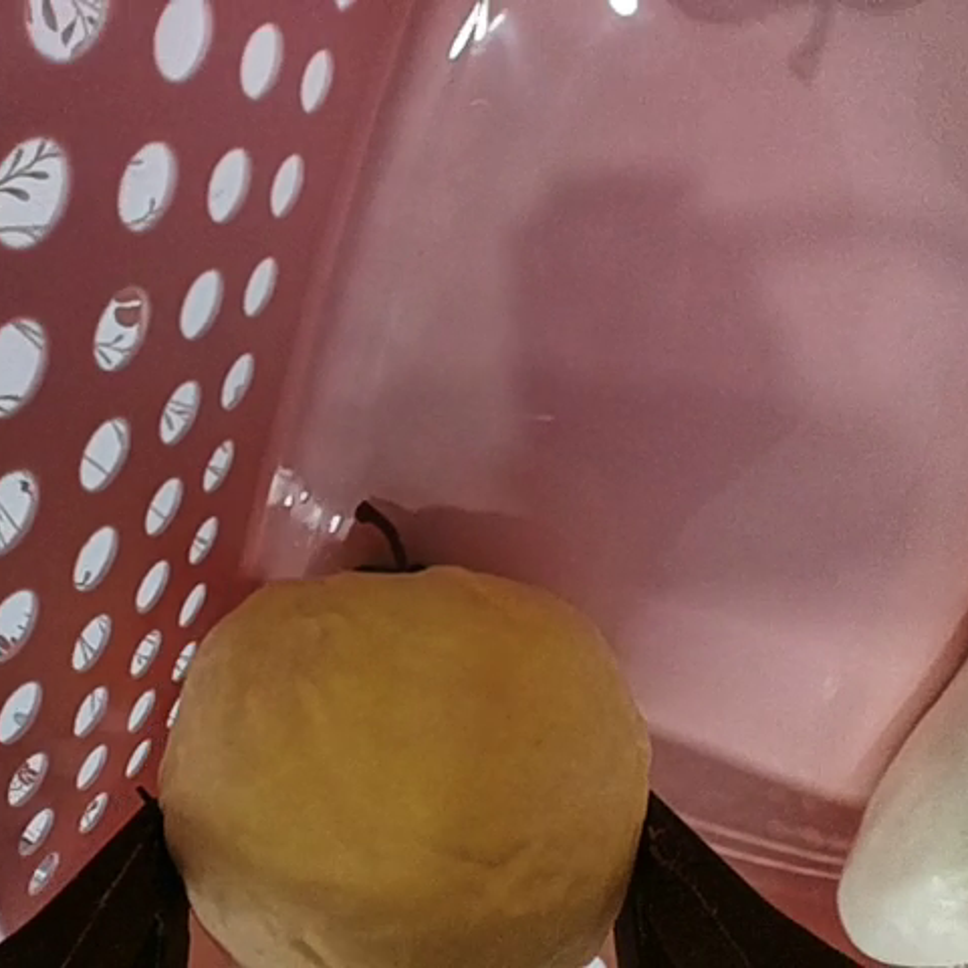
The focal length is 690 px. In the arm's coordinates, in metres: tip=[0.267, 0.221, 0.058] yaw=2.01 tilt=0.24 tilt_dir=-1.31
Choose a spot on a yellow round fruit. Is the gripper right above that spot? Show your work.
Yellow round fruit: pixel (404, 771)
Where the gripper would land: (453, 654)
Offset right in the image ≈ 0.004 m
Offset up in the image ≈ 0.027 m (measured parallel to the ground, though from here the point appears below the landing spot)
Image right, in the arm's axes = (cos(yaw), sin(yaw)) = (cos(2.01), sin(2.01)) = (-0.425, 0.905)
Image up, in the arm's axes = (-sin(yaw), cos(yaw)) = (-0.905, -0.425)
Move = offset right * image right + offset up * image up = 0.004 * (-0.425, 0.905) + 0.027 * (-0.905, -0.425) = (-0.026, -0.008) m
Goal = tip + move = (0.267, 0.221) + (-0.026, -0.008) = (0.241, 0.213) m
Length of the move = sqrt((-0.026)^2 + (-0.008)^2) = 0.027 m
Lined up (within 0.02 m)? 0.027 >= 0.02, so no
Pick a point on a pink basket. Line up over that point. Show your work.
Pink basket: pixel (624, 287)
Where the gripper would land: (453, 654)
Offset right in the image ≈ 0.027 m
Offset up in the image ≈ 0.071 m
Image right, in the arm's axes = (cos(yaw), sin(yaw)) = (cos(2.01), sin(2.01)) = (-0.425, 0.905)
Image up, in the arm's axes = (-sin(yaw), cos(yaw)) = (-0.905, -0.425)
Move = offset right * image right + offset up * image up = 0.027 * (-0.425, 0.905) + 0.071 * (-0.905, -0.425) = (-0.076, -0.006) m
Goal = tip + move = (0.267, 0.221) + (-0.076, -0.006) = (0.191, 0.215) m
Length of the move = sqrt((-0.076)^2 + (-0.006)^2) = 0.076 m
Lined up already (within 0.02 m)? 0.076 >= 0.02, so no
